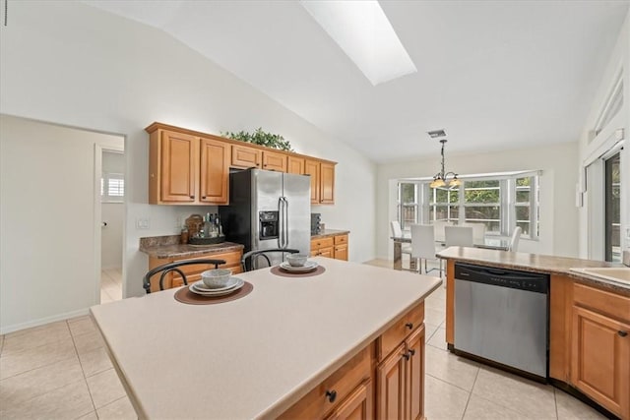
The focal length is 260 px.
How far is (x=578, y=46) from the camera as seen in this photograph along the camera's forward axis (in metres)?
2.40

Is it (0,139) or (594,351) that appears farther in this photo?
(0,139)

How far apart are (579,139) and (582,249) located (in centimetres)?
172

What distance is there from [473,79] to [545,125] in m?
1.75

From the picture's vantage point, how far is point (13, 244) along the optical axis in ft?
9.00

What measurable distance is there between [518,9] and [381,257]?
5.11 metres

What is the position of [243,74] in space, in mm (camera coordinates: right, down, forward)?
(-999, -1901, 3697)

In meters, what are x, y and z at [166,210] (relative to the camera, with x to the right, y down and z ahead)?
(-1.75, 0.00, 3.12)

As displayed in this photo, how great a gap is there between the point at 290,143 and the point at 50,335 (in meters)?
3.77

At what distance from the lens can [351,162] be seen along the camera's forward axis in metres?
5.75

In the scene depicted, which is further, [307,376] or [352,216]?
[352,216]

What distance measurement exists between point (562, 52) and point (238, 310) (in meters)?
3.56

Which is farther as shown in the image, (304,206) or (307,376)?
(304,206)

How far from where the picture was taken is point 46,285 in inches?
115

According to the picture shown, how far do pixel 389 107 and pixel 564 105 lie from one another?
2.14 m

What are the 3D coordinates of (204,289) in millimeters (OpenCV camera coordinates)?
(-501, 360, 1194)

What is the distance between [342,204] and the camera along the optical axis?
5496mm

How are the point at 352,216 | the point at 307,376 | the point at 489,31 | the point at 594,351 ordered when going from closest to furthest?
the point at 307,376
the point at 594,351
the point at 489,31
the point at 352,216

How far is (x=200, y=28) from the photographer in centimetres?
297

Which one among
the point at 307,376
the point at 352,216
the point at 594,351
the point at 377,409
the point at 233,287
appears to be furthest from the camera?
the point at 352,216

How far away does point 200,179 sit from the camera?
3.01 metres

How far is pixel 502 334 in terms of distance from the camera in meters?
2.07

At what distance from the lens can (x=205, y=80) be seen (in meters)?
3.43
